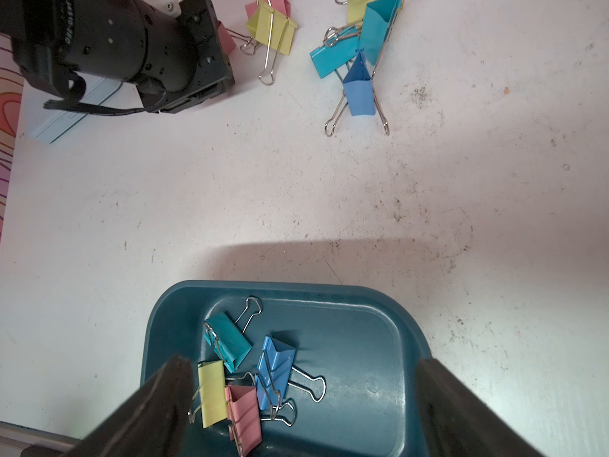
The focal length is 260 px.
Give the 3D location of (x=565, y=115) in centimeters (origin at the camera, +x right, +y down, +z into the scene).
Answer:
(21.8, -8.8, 20.9)

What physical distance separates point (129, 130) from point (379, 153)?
0.372 m

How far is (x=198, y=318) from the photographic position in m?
0.294

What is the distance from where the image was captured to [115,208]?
375 mm

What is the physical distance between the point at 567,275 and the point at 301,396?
9.54 inches

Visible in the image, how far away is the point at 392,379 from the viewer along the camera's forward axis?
0.222 meters

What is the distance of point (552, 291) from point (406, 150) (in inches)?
6.24

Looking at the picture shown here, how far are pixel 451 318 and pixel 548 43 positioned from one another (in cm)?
24.0

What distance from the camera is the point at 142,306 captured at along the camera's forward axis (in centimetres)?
32.8

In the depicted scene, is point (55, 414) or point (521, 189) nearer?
point (521, 189)

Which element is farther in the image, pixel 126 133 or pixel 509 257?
pixel 126 133

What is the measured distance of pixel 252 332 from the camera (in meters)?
0.273

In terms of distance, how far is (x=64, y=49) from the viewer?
0.167 meters

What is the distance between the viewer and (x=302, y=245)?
0.269 meters

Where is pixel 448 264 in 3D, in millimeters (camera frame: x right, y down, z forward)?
(126, 29, 221)

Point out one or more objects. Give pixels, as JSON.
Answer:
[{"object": "dark teal plastic storage tray", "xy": [270, 286]}]

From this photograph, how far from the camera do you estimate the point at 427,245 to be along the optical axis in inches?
9.02

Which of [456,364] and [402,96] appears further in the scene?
[402,96]
